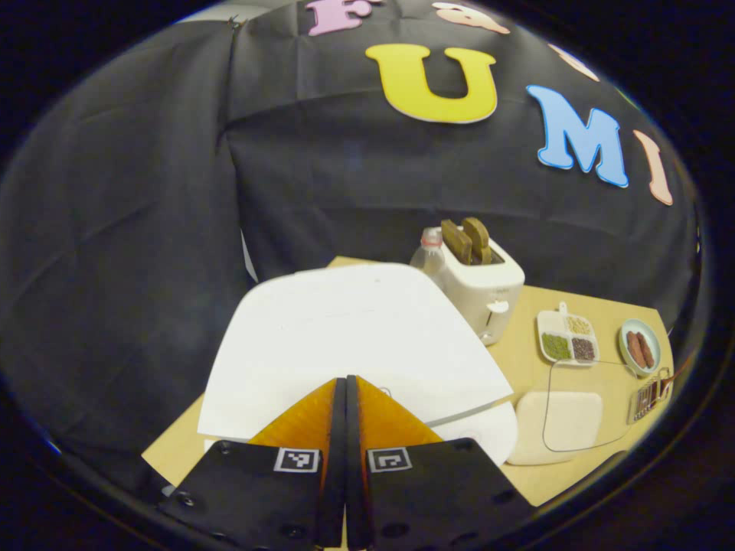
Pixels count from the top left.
[request] Calculate the distance from the spot at (378, 213) to the spot at (155, 177).
A. 67.9 cm
B. 146.7 cm
C. 14.6 cm
D. 31.4 cm
[reply] A
[request] Estimate the distance from the camera to the spot at (498, 255).
A. 42.2 cm
B. 69.8 cm
[reply] A
[request] Say the depth of the spot at (214, 149).
A. 96.1 cm
B. 159.5 cm
C. 57.9 cm
D. 264.8 cm
[reply] C
[request] depth check: the spot at (419, 373) beyond the spot at (171, 360)?
A. Yes
B. No
[reply] B
